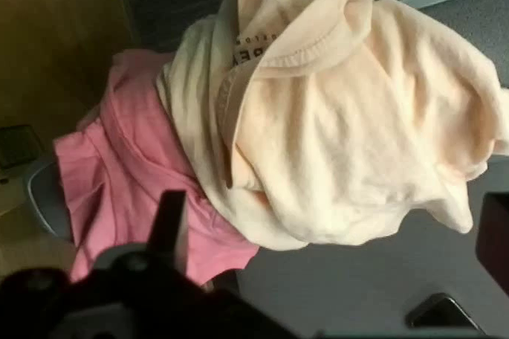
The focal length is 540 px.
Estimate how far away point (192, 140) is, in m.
0.315
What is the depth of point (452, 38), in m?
0.290
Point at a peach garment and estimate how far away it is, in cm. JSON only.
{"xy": [344, 111], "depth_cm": 29.4}
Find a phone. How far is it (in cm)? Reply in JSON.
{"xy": [440, 313], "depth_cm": 81.3}
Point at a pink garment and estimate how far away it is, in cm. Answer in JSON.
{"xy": [122, 160], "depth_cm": 32.6}
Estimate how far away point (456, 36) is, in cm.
29.0
